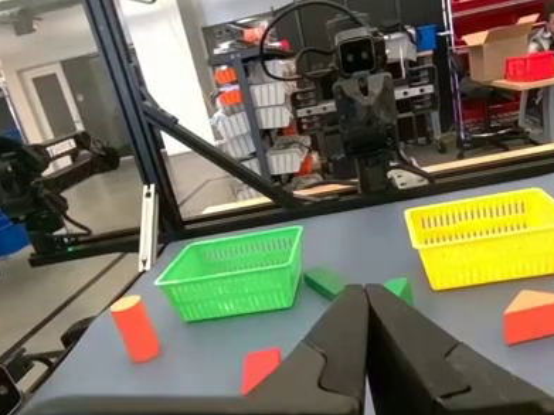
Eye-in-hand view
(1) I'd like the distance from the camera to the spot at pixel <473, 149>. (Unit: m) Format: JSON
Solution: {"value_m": 3.52}
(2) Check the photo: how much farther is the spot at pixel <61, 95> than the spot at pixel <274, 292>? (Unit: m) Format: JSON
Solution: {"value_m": 3.60}
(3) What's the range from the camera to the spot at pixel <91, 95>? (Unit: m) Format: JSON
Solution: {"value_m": 4.06}
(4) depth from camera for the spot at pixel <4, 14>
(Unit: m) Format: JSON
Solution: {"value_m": 3.91}
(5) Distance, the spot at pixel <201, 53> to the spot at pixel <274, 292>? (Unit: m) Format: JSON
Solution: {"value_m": 4.16}
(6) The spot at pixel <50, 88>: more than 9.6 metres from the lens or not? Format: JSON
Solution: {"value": false}
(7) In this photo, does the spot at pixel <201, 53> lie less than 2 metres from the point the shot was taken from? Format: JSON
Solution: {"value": false}
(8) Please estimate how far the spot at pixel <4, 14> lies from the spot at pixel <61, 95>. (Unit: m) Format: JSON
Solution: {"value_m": 0.72}
